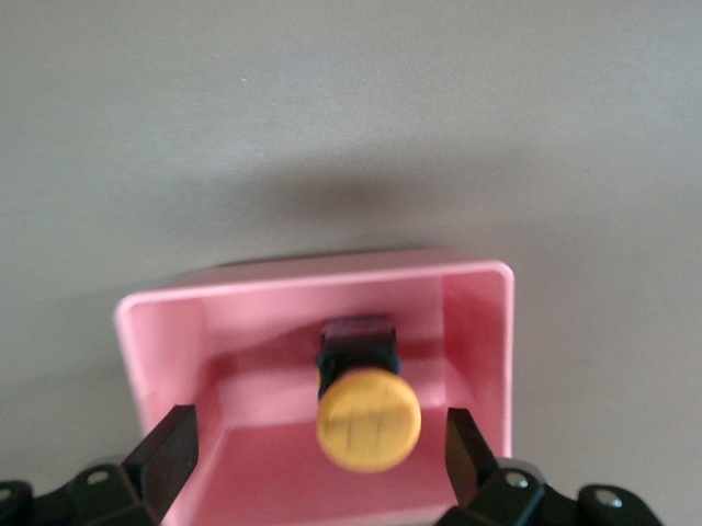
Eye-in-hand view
- Check whether the yellow button at (369, 415) measures more than 50 mm from side to side. (yes/no)
= no
- Tell which is farther away: the yellow button at (369, 415) or the pink box at (223, 342).
= pink box
